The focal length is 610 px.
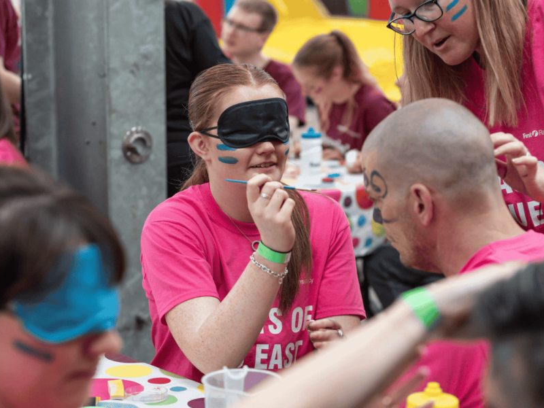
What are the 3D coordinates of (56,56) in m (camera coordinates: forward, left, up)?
(2.80, 0.98, 0.67)

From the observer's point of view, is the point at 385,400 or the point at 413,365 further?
the point at 385,400

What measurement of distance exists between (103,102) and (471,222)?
6.31 ft

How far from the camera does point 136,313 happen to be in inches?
111

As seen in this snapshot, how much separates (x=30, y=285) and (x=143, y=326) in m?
2.23

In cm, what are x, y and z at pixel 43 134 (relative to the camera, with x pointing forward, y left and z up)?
(288, 107, 33)

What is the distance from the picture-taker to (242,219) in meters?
1.63

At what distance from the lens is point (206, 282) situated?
4.73 ft

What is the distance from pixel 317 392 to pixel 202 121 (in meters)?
1.21

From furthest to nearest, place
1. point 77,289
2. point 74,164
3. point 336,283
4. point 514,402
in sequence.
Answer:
point 74,164
point 336,283
point 77,289
point 514,402

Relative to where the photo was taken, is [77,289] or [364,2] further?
[364,2]

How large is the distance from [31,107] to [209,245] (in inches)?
66.8

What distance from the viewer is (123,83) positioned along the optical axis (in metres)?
2.62

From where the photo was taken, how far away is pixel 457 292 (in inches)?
23.5

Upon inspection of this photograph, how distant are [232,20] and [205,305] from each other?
3.23m

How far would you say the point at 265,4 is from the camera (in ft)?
14.1

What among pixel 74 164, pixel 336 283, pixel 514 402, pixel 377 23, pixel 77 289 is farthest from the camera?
pixel 377 23

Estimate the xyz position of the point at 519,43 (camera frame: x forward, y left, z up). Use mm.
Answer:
(1594, -647, 419)

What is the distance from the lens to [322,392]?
1.82 ft

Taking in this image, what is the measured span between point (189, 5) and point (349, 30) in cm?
543

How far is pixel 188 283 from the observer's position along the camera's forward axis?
55.7 inches

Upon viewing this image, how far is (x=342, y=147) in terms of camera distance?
401 cm

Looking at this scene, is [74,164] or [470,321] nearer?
[470,321]
